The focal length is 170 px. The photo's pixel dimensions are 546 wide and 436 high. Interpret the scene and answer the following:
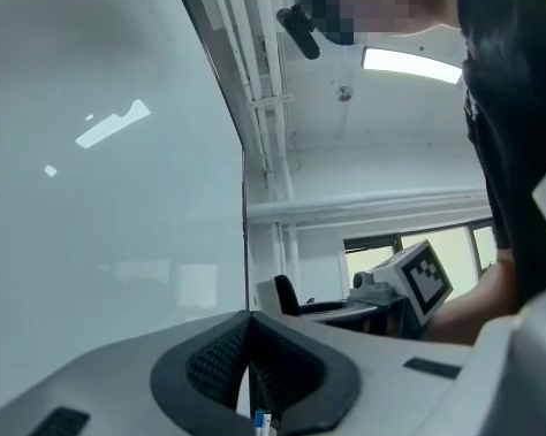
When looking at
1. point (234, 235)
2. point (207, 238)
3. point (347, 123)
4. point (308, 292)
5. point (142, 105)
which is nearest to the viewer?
point (142, 105)

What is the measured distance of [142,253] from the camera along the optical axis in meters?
0.116

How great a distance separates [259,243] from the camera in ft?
7.285

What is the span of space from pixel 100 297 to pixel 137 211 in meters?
0.073

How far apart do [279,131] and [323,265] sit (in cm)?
165.1

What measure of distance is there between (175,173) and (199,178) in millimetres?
62

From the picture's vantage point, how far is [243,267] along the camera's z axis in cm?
41.3

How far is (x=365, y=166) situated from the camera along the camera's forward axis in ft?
7.990

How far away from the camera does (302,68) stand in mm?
1647

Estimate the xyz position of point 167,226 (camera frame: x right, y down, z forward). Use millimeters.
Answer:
(-106, 8, 156)

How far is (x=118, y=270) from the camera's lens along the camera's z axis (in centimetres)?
9.0

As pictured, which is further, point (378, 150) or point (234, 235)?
point (378, 150)

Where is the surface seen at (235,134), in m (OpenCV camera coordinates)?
(-0.109, -0.258, 0.494)

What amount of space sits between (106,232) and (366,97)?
2.870m

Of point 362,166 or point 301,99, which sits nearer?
point 301,99

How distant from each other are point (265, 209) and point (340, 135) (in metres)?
1.867

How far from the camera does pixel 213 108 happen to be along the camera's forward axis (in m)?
0.323

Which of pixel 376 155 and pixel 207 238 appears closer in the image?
pixel 207 238

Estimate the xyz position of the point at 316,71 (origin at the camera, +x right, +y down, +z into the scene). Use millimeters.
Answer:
(543, -1697, 1693)

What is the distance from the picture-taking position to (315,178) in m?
2.347

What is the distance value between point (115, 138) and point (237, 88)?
214.1 cm

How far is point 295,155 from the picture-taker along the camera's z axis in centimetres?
249.3

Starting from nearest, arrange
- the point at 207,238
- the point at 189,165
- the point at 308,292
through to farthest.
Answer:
the point at 189,165, the point at 207,238, the point at 308,292
